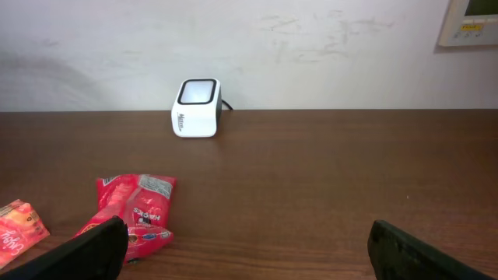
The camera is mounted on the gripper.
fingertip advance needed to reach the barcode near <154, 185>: 0.206 meters
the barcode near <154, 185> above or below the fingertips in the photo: Above
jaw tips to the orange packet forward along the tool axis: 0.141 meters
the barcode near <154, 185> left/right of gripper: Left
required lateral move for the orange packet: Left
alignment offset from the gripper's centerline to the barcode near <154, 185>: Left 0.124 meters, down 0.124 meters
